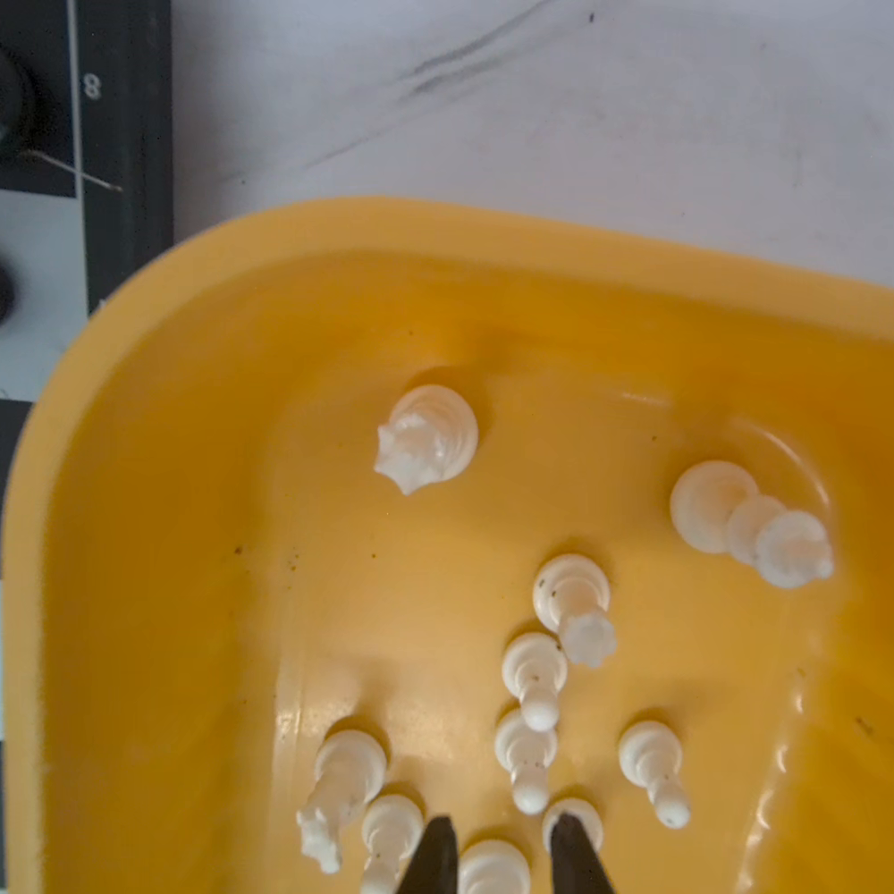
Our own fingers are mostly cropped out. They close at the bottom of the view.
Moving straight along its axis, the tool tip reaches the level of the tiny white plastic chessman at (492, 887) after 3.4 centimeters.
